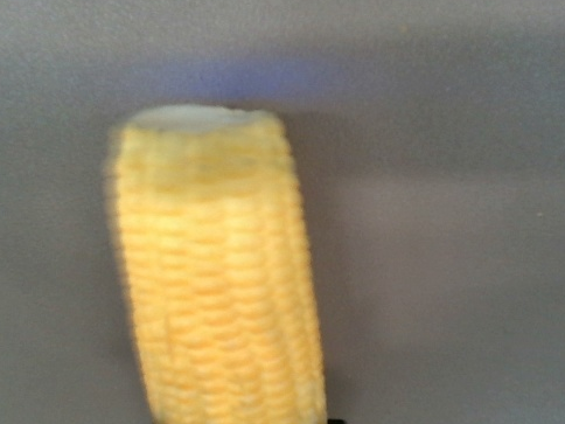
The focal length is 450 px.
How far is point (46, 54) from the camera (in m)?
0.114
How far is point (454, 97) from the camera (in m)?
0.113
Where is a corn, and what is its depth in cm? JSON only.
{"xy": [208, 229], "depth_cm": 9.7}
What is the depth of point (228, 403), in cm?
11.4
